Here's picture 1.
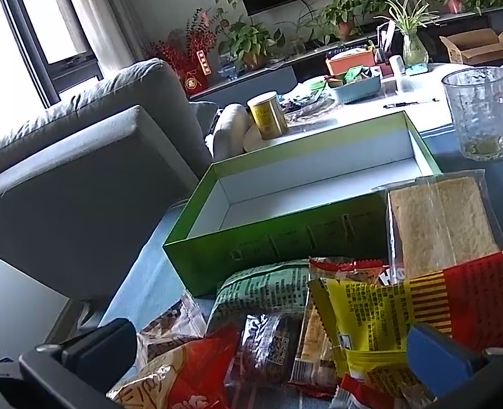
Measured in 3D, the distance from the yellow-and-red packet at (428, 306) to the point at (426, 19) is 2.6 m.
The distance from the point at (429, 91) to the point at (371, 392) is 1.0 m.
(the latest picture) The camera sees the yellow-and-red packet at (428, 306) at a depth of 0.2 m.
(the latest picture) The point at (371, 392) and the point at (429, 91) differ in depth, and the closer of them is the point at (371, 392).
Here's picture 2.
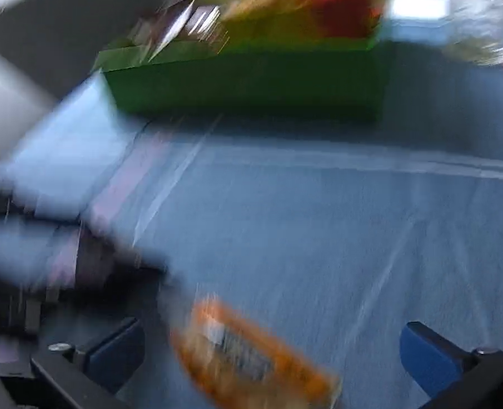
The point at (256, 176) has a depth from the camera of 0.3 m.
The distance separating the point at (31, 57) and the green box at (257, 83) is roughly 0.7 m.
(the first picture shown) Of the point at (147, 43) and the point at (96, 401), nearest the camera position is the point at (96, 401).
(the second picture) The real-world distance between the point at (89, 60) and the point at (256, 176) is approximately 0.7 m.
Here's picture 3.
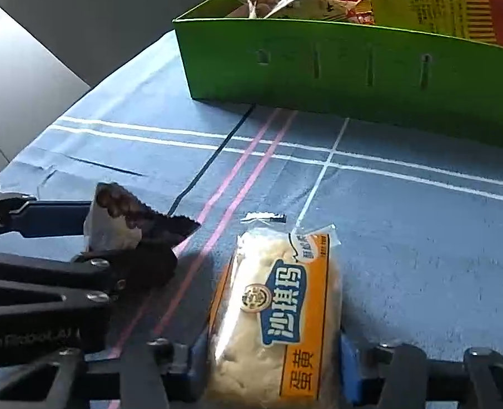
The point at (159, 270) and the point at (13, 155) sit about 1.2 m from each other.
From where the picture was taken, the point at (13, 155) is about 1.1 m away.
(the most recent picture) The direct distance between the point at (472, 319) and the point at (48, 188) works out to 0.3 m.
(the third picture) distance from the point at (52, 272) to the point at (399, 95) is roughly 0.2 m
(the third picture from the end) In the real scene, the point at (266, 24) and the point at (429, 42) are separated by 1.1 m, point to point.
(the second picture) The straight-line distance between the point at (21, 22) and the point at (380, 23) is 0.7 m.
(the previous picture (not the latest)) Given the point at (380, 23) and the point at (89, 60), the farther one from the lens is the point at (89, 60).
